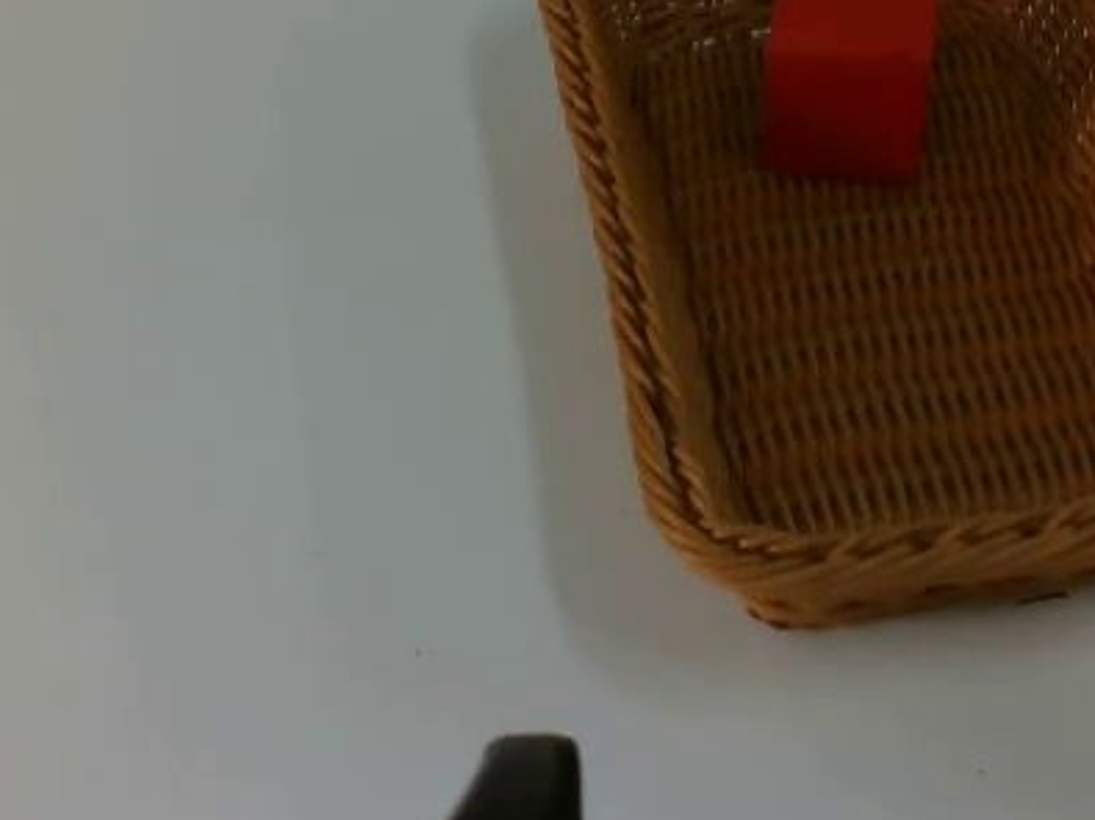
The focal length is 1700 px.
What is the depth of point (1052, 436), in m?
0.483
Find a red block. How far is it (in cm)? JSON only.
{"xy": [852, 34], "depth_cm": 51.8}
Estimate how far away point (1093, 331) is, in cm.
50.8
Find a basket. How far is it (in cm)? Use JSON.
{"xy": [1049, 364], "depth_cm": 50.0}
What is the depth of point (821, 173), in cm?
55.0
